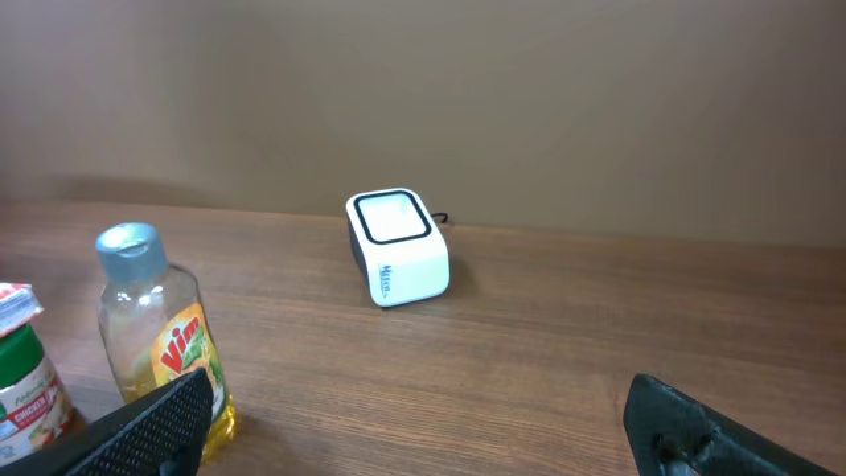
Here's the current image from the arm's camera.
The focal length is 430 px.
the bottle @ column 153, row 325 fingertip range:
8.4 inches.
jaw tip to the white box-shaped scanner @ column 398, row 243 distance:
13.9 inches.
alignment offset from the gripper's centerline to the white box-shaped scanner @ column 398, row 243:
0.9 inches to the left / 4.7 inches down.
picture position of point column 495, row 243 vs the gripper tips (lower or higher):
Higher.
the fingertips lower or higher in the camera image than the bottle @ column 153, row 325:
Lower.
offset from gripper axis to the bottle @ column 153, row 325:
6.0 inches to the left / 3.0 inches down.
